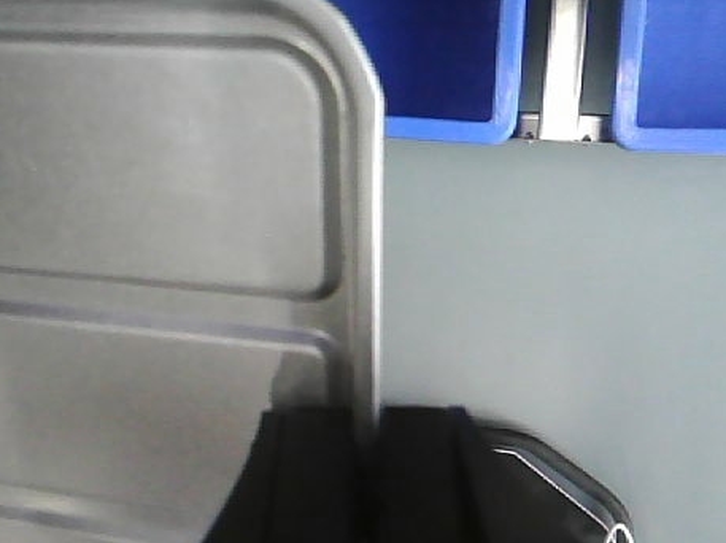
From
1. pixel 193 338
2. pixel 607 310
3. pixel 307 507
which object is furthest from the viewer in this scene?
pixel 607 310

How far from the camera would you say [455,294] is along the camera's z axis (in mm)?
983

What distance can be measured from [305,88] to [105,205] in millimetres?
37

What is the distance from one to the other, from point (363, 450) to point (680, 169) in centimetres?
97.9

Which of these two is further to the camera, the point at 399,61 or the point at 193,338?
the point at 399,61

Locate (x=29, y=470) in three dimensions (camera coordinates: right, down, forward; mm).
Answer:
(-69, 41, 163)

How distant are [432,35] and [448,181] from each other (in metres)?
0.29

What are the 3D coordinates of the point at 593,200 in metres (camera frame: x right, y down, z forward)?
(0.277, -0.085, 0.950)

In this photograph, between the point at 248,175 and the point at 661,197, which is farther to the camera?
the point at 661,197

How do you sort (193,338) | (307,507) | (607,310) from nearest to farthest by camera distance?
1. (307,507)
2. (193,338)
3. (607,310)

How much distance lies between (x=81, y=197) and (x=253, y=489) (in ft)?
0.19

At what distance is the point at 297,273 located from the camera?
12.8 centimetres

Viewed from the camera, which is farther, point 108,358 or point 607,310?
point 607,310

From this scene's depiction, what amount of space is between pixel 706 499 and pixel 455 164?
1.622 ft

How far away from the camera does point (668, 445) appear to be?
3.049ft

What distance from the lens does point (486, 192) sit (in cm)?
96.5

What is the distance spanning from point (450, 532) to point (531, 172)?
90.5 centimetres

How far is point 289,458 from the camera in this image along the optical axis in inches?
4.21

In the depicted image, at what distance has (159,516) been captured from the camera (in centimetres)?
16.2

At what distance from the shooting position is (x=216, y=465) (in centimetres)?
15.5

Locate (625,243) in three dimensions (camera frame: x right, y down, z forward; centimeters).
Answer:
(30.8, -3.3, 93.0)

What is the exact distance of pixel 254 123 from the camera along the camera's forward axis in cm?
12.4

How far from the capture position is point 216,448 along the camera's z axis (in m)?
0.15
